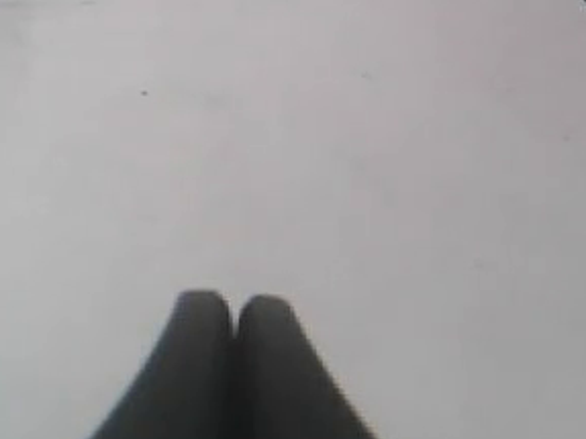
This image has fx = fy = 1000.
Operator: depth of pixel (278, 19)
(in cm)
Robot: 42.2
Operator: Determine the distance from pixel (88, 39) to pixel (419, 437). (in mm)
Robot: 221
